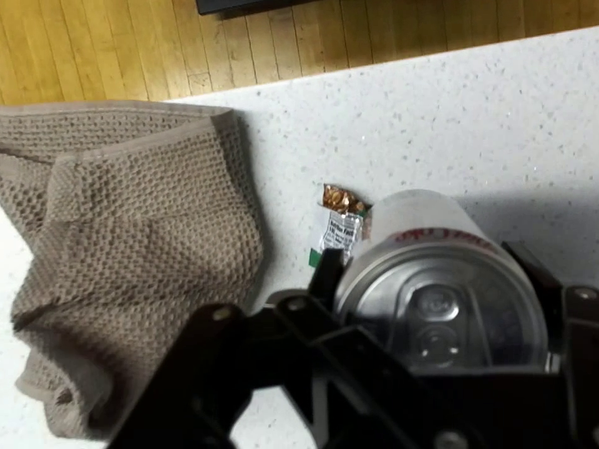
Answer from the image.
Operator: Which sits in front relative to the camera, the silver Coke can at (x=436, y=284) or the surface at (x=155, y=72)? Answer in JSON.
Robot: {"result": "silver Coke can at (x=436, y=284)"}
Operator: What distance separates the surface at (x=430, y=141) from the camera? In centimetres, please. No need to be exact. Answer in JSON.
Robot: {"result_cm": 28}
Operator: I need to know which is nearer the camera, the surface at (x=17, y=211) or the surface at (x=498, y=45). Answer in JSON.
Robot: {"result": "surface at (x=498, y=45)"}
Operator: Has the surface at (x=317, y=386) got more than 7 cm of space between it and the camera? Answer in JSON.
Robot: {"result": true}
